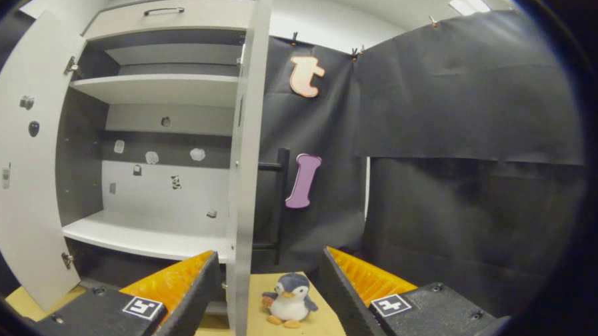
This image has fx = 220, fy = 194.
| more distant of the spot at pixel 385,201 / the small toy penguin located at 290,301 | the spot at pixel 385,201 |
